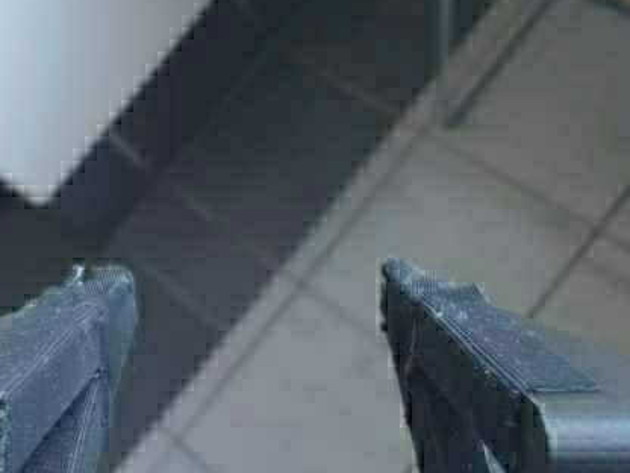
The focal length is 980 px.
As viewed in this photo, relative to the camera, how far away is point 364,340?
1.329m

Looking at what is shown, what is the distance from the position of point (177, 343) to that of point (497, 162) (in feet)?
1.732

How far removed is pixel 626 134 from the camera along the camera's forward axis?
129.0 cm

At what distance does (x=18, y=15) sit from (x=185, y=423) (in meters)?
0.601

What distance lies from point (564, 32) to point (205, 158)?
1.863 ft

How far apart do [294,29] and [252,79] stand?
0.105 meters

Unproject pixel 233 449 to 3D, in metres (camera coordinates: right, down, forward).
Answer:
(-0.111, 0.294, 1.343)

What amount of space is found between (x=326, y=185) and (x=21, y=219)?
0.554 meters

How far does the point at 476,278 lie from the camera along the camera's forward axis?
129.3 cm

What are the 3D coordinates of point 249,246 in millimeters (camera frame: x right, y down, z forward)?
(-97, 15, 1445)

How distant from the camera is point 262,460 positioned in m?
1.323

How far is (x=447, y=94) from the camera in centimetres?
137.9

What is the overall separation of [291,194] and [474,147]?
10.93 inches

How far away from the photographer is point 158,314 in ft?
4.800

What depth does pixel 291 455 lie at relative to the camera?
131.0 cm

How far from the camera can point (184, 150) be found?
1549 mm

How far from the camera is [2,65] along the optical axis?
1186 millimetres

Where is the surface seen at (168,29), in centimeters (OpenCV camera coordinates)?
(-20.3, -28.9, 135.5)
